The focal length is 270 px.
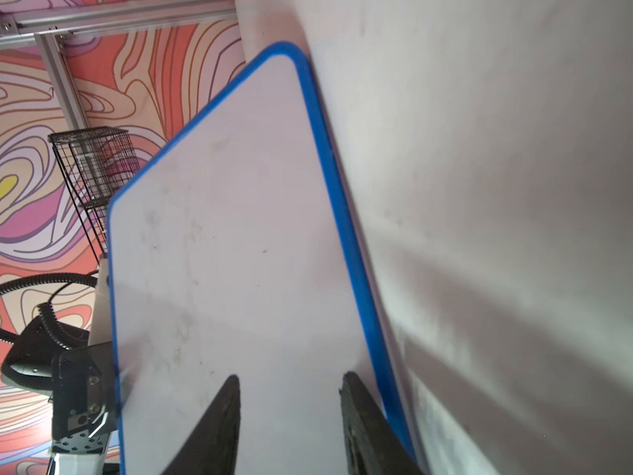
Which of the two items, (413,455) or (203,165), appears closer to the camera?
(413,455)

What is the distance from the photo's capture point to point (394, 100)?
6.7 centimetres

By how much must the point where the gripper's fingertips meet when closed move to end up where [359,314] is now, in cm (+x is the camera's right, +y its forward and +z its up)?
(2.4, 1.0, 2.3)

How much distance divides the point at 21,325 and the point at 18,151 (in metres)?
0.385

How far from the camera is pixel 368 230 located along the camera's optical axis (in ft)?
0.332

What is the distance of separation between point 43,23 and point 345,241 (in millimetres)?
742

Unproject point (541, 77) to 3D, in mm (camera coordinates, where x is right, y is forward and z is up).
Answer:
(29, 38, 20)

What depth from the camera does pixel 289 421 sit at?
0.125 metres

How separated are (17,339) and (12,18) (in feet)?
1.875

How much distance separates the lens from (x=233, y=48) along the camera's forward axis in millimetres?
571

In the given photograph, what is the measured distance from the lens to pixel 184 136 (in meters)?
0.174

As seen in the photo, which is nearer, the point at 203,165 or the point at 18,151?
the point at 203,165

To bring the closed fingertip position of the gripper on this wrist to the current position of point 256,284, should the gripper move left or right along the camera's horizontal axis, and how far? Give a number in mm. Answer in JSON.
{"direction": "left", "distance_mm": 23}

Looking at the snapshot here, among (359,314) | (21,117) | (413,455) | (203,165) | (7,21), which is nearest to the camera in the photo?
(413,455)

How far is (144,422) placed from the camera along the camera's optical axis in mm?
209

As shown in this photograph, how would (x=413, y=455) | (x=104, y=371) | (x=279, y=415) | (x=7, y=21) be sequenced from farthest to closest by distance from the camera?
(x=7, y=21) > (x=104, y=371) > (x=279, y=415) > (x=413, y=455)

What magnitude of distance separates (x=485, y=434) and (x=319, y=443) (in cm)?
7.6

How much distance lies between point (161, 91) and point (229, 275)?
0.596 m

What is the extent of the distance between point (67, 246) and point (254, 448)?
27.74 inches

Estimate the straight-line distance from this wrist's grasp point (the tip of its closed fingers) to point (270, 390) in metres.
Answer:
0.043

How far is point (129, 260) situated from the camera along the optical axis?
22.7 centimetres

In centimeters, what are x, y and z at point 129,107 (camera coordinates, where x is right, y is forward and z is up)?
(-40.9, 54.8, 26.6)

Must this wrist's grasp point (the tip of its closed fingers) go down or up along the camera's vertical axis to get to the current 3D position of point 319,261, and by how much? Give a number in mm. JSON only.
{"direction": "up", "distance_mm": 41}

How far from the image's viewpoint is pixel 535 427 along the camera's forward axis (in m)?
0.051

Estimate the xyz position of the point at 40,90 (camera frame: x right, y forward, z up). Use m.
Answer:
(-0.568, 0.499, 0.283)

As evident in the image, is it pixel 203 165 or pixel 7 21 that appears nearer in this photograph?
pixel 203 165

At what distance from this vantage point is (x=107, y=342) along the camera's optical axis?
23.9cm
